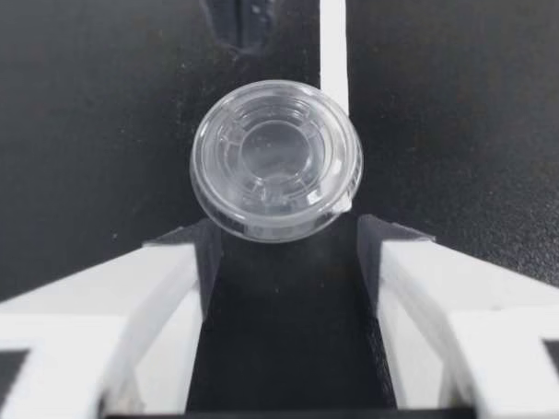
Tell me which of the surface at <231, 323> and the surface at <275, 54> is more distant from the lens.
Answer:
the surface at <275, 54>
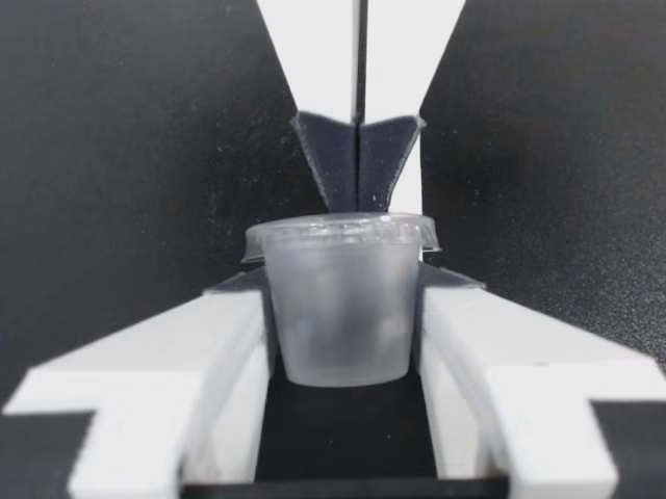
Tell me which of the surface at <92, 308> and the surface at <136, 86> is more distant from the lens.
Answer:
the surface at <136, 86>
